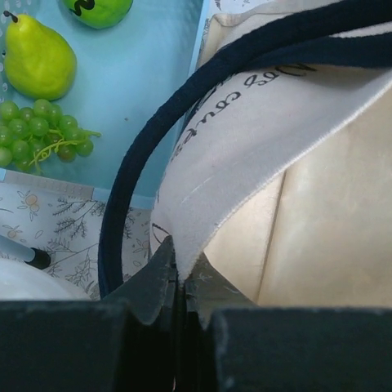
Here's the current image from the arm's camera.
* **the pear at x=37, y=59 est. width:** 0.068 m
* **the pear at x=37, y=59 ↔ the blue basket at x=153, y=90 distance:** 0.125 m
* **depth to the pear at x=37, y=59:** 0.336 m
